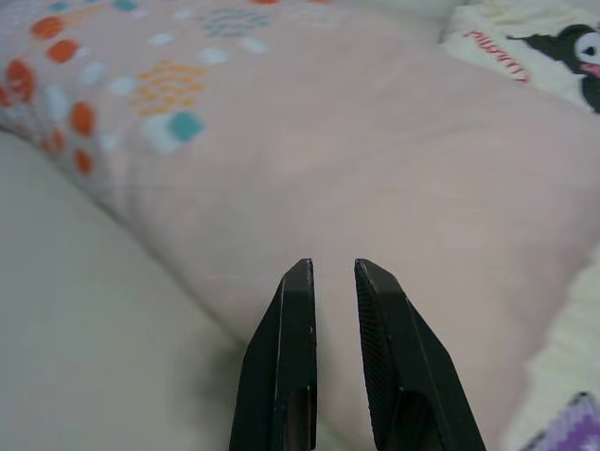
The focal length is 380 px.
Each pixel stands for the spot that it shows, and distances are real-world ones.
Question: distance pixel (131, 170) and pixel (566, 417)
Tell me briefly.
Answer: About 33.6 centimeters apart.

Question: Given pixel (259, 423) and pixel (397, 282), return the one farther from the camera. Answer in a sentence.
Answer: It would be pixel (397, 282).

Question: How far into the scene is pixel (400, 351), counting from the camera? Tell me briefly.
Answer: 7.4 centimeters.

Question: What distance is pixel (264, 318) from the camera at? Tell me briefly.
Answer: Depth: 8.5 centimeters.

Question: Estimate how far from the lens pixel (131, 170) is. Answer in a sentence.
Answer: Its depth is about 30.8 centimeters.

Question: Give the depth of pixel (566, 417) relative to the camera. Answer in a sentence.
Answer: The depth is 21.4 centimeters.

